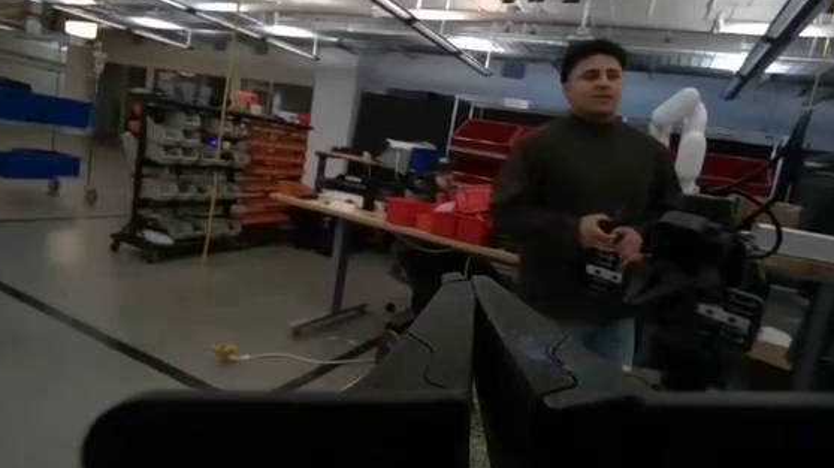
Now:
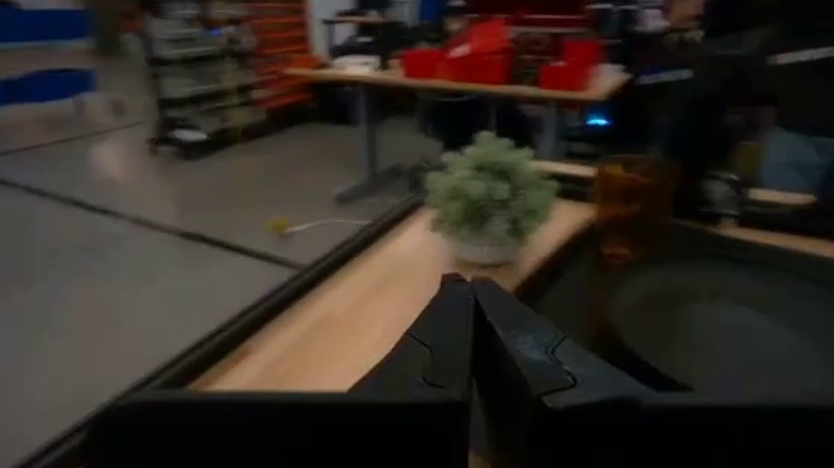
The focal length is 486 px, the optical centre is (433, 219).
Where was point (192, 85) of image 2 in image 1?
[173, 191]
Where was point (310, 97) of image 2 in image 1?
[287, 220]
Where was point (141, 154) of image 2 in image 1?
[100, 248]
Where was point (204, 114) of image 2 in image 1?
[177, 219]
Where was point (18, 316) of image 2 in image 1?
out of view
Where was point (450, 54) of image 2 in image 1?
[434, 208]
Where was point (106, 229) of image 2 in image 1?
[31, 324]
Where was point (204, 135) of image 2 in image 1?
[170, 239]
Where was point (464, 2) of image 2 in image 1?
[450, 160]
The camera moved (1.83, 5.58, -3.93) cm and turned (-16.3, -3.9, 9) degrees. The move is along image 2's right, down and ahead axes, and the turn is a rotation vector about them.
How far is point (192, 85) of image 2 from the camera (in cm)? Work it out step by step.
Same point in image 1: (173, 191)
Lens distortion: small
Without the rotation = (173, 191) rotated by (16.3, 3.9, -9) degrees = (191, 90)
Parallax in y = 90 - 85 = 5 px, too small to triangulate
Depth by eye ≈ 377.2 cm
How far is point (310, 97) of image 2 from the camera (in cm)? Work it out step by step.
Same point in image 1: (287, 220)
Lens distortion: small
Without the rotation = (287, 220) rotated by (16.3, 3.9, -9) degrees = (309, 101)
Parallax in y = 101 - 97 = 4 px, too small to triangulate
Depth by eye ≈ 460.0 cm
